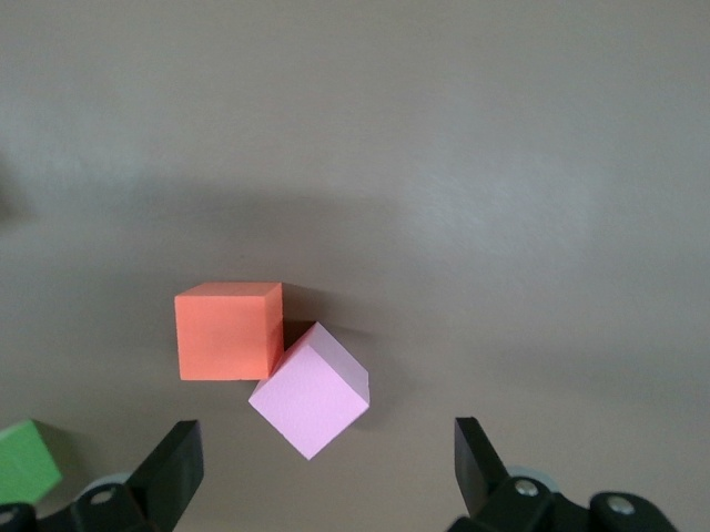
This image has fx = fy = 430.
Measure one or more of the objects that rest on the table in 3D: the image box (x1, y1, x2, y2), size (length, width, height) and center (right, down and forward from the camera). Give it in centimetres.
orange cube: [175, 283, 284, 380]; [6.4, 6.1, 6.2]; [-8.7, 4.3, 32.1] cm
pink cube: [250, 324, 369, 460]; [6.4, 6.4, 6.4]; [-3.0, 8.6, 32.2] cm

